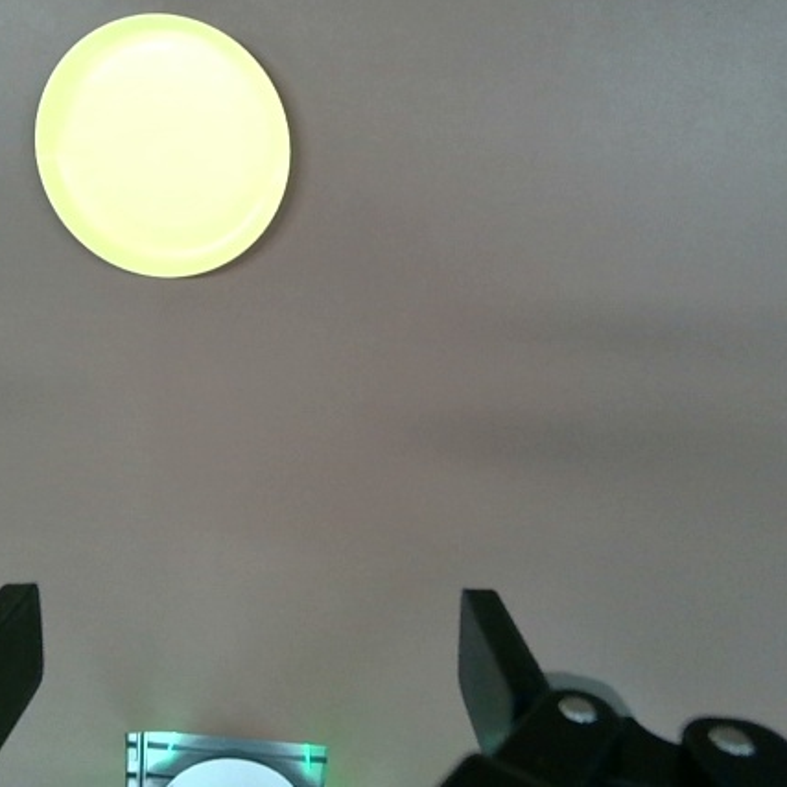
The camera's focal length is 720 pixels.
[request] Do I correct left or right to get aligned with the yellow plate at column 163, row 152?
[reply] From what I can see, left.
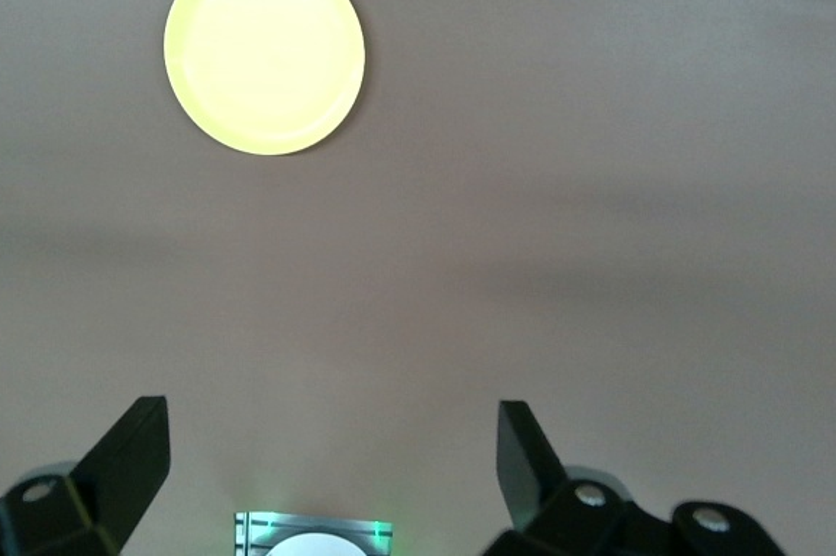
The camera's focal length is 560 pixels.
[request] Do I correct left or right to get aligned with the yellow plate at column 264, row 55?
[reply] From what I can see, left.
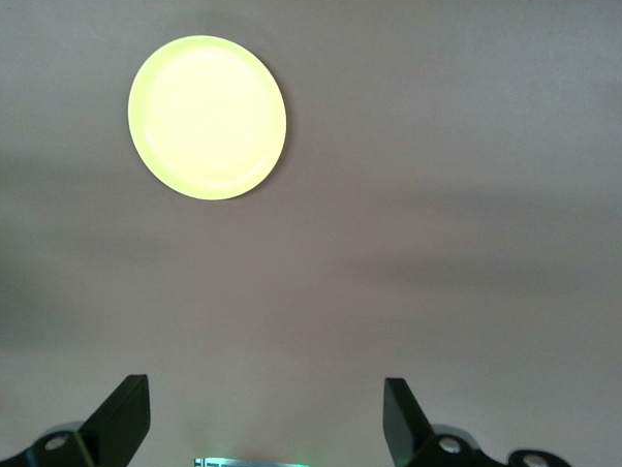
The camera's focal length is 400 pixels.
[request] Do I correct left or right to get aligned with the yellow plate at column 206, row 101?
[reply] From what I can see, left.
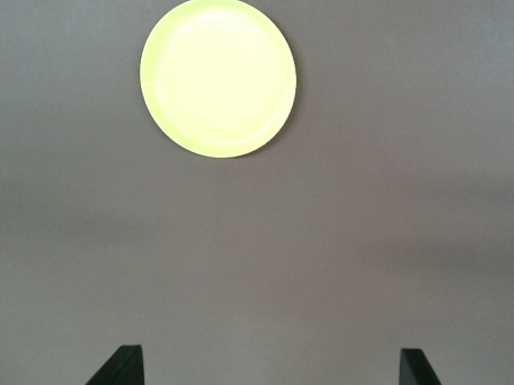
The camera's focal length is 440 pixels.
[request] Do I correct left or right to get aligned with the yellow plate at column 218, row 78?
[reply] From what I can see, left.
